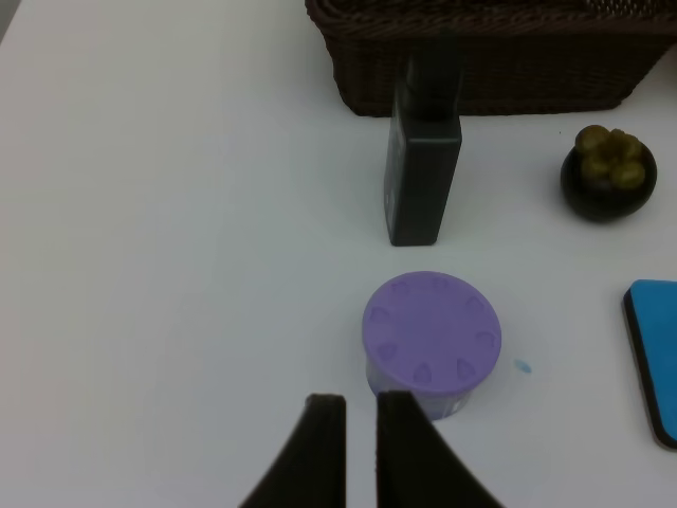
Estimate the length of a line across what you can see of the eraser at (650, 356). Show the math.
Actual span: about 9.3 cm
Edges: (650, 279), (650, 421)
Span in pixels = 421 - 279 = 142 px
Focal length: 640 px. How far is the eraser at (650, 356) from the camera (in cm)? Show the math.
Depth = focal length * actual span / span in pixels = 640 * 9.3 / 142 = 41.9 cm
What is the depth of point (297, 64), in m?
0.564
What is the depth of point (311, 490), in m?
0.086
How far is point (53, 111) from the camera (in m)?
0.519
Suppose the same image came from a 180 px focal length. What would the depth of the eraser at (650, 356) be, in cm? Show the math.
Depth = focal length * actual span / span in pixels = 180 * 9.3 / 142 = 11.8 cm
